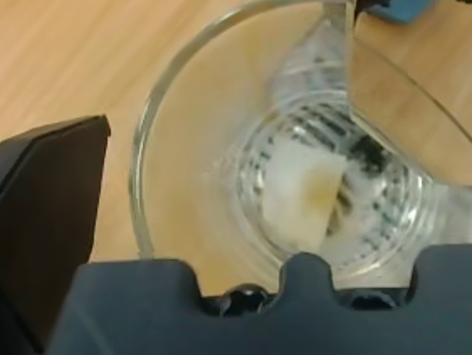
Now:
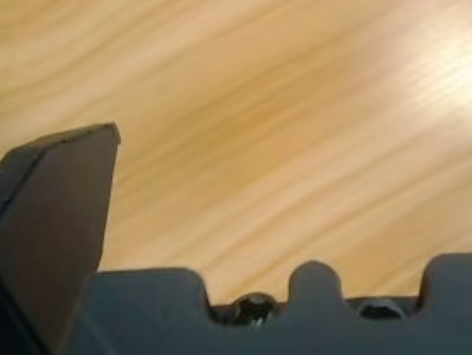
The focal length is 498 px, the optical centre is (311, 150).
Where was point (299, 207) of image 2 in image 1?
out of view
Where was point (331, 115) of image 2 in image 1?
out of view
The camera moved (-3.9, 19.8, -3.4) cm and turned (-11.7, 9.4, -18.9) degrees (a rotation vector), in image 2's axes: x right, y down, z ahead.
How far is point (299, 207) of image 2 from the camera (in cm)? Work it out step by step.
Same point in image 1: out of view, so can't triangulate
Depth by eye ≈ 25.8 cm
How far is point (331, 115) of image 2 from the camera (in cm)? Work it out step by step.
Same point in image 1: out of view, so can't triangulate
Depth by eye ≈ 25.4 cm
